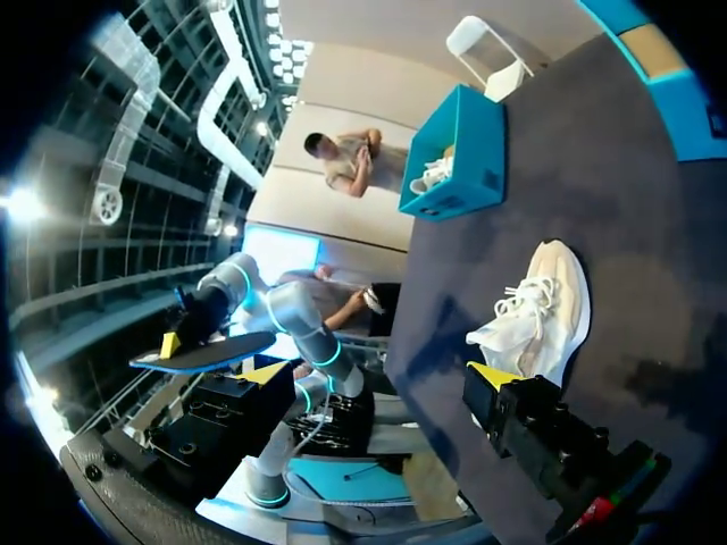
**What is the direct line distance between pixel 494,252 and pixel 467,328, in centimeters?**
18.8 cm

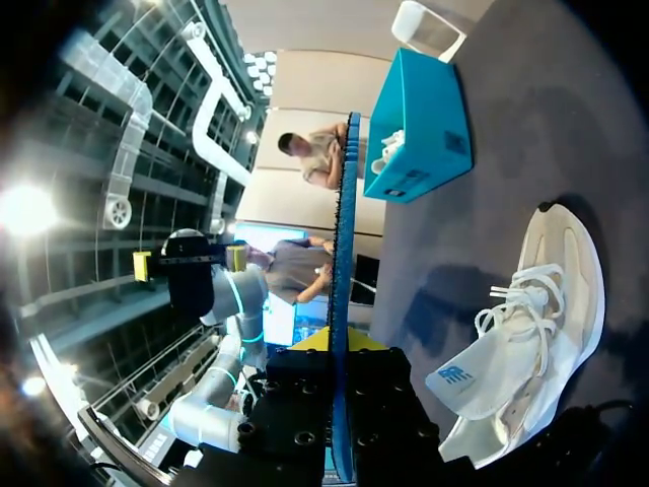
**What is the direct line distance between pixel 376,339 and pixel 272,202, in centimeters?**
160.5 cm

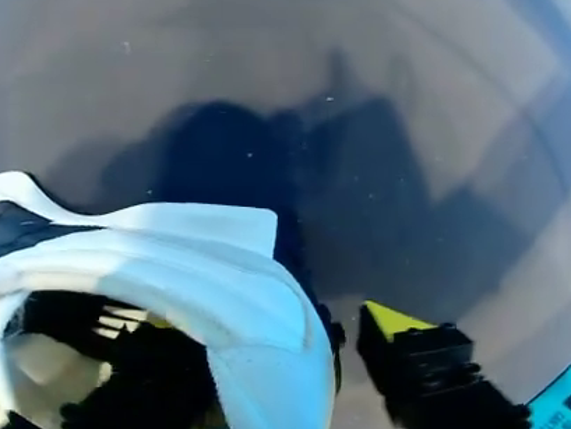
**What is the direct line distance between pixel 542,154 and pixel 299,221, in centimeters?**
21.4 cm

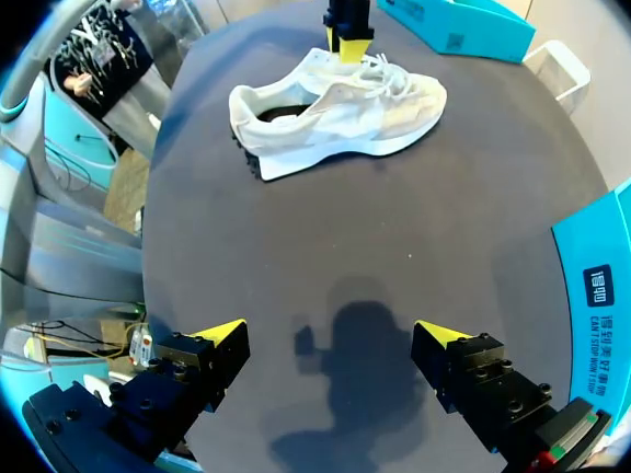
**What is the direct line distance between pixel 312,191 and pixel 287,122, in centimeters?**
9.5 cm

